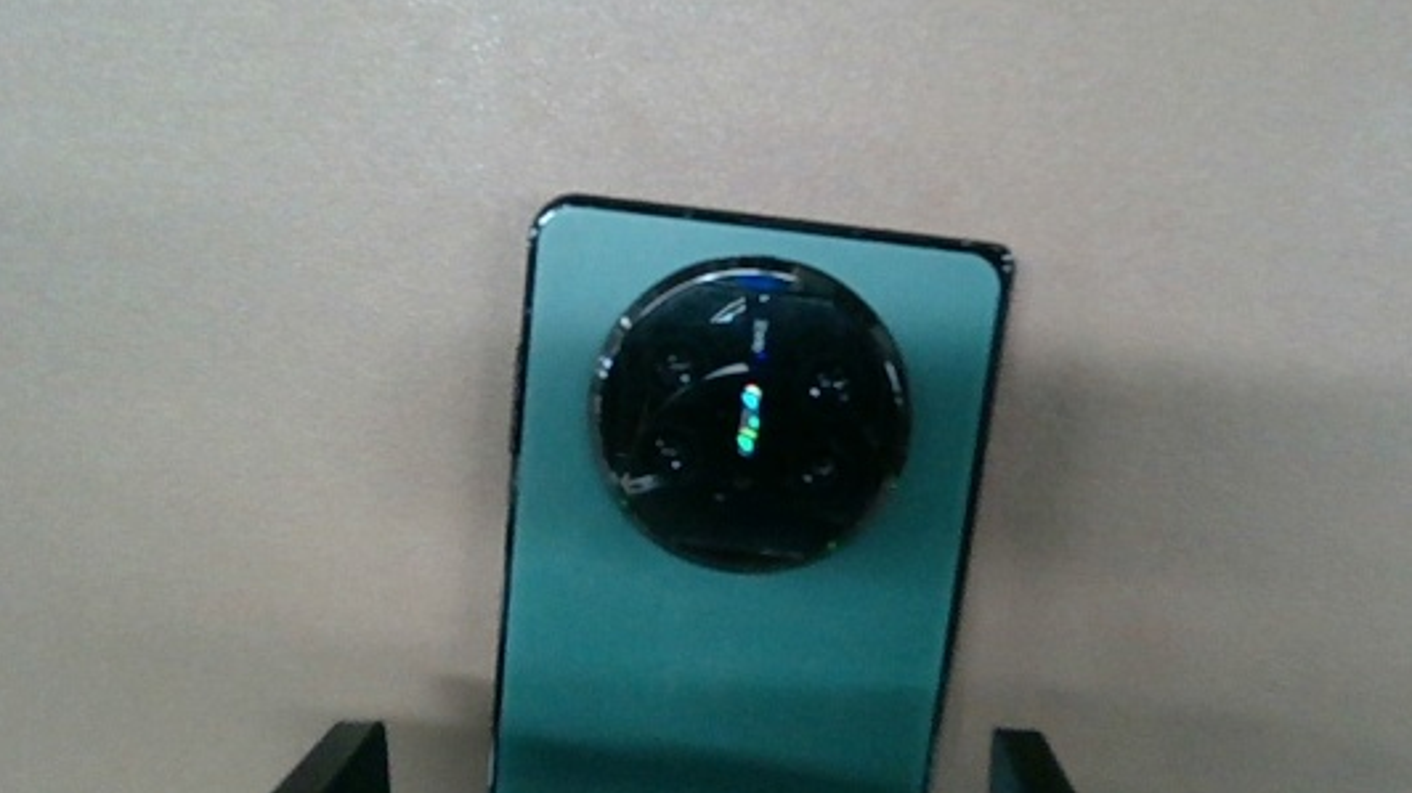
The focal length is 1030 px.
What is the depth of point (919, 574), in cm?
15.6
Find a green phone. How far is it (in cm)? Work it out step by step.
Location: (749, 428)
Edge pixels: (504, 601), (947, 650)
Apparent size = sqrt((947 - 504)^2 + (650 - 601)^2) = 446 px
Physical size: about 6.9 cm
Depth = focal length * physical size / apparent size = 1030 * 6.9 / 446 = 15.9 cm
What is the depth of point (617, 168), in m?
0.16
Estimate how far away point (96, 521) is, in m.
0.17
